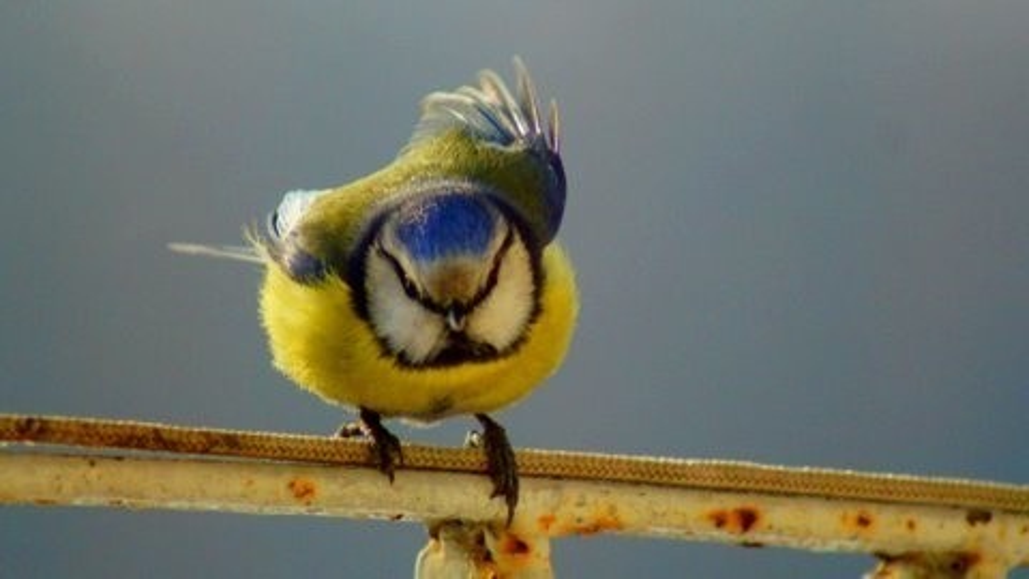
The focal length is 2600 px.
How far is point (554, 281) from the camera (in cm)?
47.8
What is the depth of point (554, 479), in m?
0.357
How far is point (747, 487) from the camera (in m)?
0.365
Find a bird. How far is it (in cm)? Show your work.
Location: (427, 273)
Edge pixels: (341, 432), (534, 88)
Size in the image = √((534 - 341)² + (432 - 88)²) = 394 px
Physical size ≈ 7.1 cm
Depth = focal length · physical size / size in the image = 2600 · 7.1 / 394 = 46.9 cm
